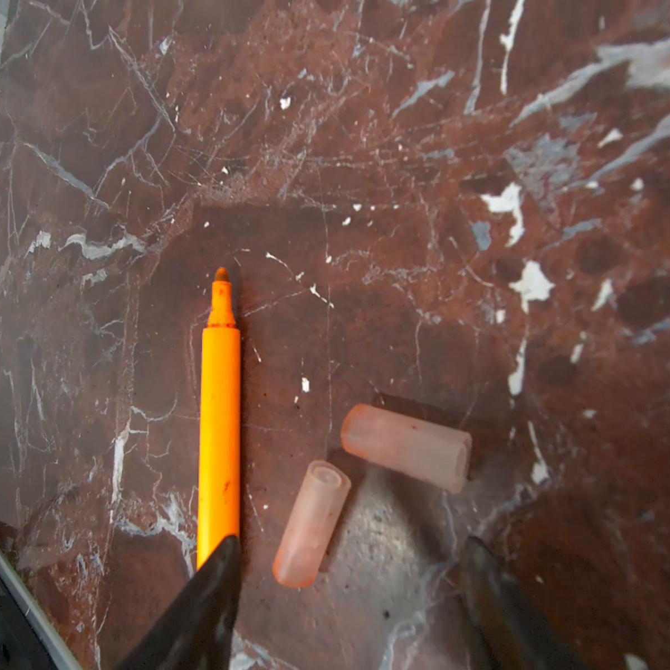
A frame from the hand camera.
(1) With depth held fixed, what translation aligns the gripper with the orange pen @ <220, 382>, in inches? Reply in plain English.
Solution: Jog 1.9 inches to the left and 0.1 inches up.
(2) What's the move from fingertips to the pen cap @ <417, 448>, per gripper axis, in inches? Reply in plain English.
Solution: Should be 0.8 inches to the right, 0.6 inches up and 0.7 inches forward.
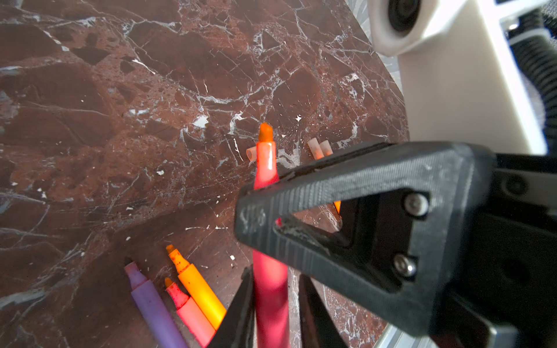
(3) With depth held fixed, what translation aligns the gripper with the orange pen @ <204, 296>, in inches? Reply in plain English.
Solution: Jog 2.6 inches to the left and 3.3 inches down.
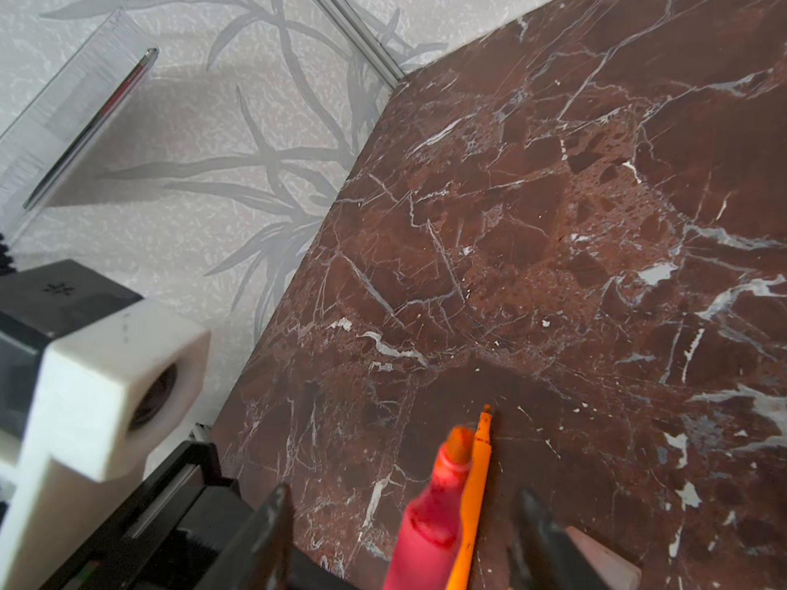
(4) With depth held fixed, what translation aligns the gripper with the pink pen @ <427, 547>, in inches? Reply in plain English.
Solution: Jog 0.3 inches to the right and 0.2 inches down.
